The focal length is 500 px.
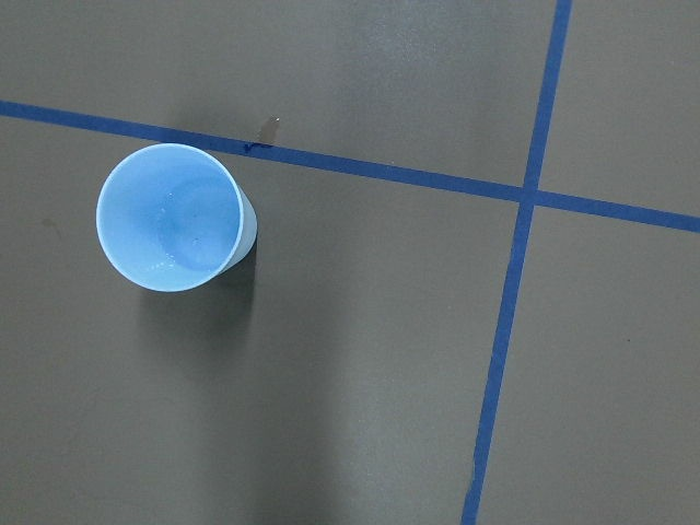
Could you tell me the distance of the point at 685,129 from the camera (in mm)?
333

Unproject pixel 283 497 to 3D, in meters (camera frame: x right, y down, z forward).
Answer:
(-0.046, 0.163, 0.347)

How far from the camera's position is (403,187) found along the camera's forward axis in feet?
1.11

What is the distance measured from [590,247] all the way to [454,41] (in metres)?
0.17

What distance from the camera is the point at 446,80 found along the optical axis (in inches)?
13.22

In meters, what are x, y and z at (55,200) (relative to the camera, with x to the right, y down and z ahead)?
(-0.202, -0.041, 0.345)

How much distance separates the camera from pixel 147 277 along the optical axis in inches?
10.83

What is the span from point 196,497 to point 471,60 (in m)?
0.35

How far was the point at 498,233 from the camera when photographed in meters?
0.34

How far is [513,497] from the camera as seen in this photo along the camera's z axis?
1.127ft

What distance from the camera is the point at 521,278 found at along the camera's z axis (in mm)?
339

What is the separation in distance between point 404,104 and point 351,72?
41 millimetres

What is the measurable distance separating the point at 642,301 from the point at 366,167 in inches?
8.07

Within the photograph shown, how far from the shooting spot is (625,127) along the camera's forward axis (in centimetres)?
33.4

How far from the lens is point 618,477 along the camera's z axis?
34.1 cm

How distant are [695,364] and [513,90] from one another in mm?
221

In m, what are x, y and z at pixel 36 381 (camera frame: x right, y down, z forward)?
(-0.217, 0.084, 0.349)
